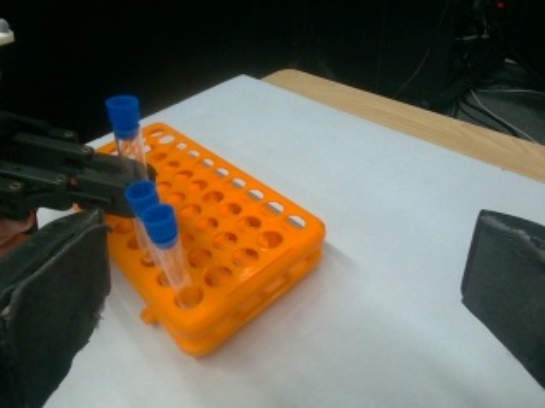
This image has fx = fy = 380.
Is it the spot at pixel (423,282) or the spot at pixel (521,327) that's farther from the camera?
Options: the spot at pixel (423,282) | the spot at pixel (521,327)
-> the spot at pixel (423,282)
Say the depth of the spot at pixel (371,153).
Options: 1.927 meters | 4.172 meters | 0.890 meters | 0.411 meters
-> 0.411 meters
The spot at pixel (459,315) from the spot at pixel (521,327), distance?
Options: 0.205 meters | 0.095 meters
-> 0.205 meters
